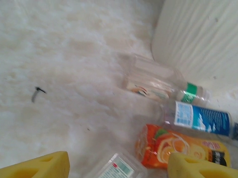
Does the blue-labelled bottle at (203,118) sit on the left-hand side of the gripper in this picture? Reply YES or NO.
NO

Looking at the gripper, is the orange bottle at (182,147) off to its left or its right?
right

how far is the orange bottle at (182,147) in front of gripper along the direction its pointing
10.7cm

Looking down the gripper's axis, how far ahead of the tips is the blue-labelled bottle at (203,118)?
15.0cm

